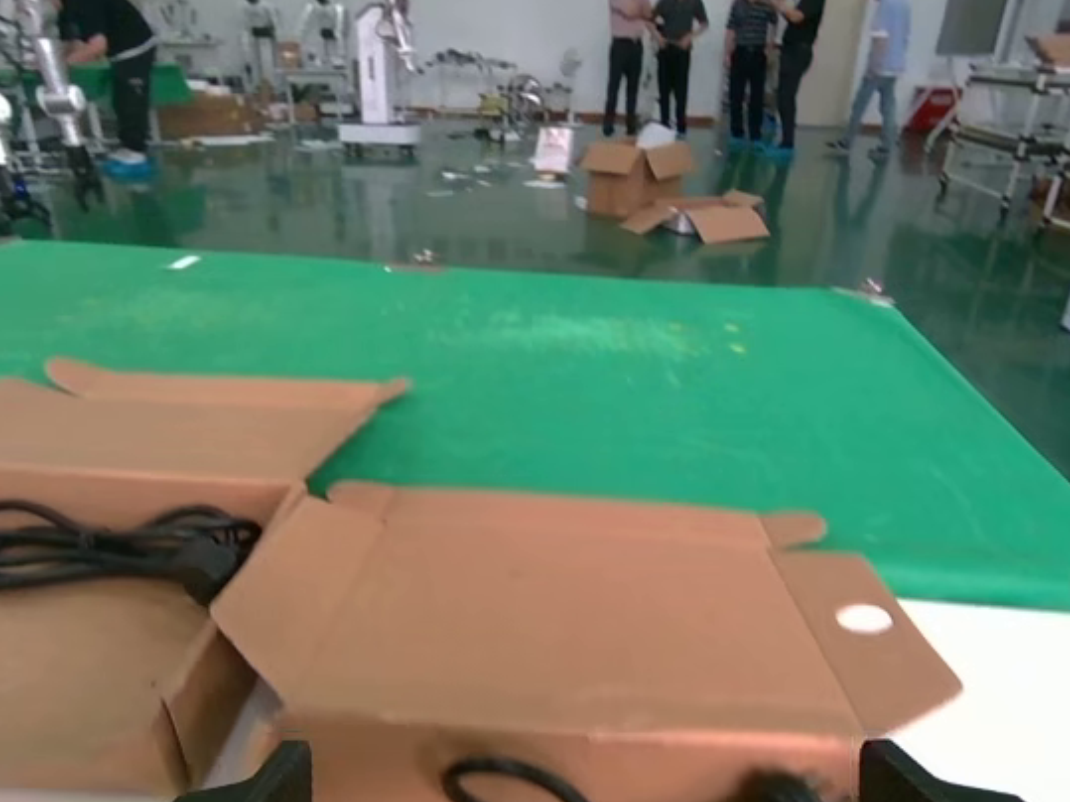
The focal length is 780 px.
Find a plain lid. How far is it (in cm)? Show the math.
Location: (445, 606)
Opposite edges: (224, 592), (923, 640)
Span in pixels = √((923 - 224)² + (640 - 592)²) = 701 px
Real span ≈ 32.1 cm
Depth = focal length × real span / span in pixels = 780 × 32.1 / 701 = 35.7 cm
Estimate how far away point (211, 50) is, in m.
5.77
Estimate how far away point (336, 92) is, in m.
5.80
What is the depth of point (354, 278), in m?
0.91
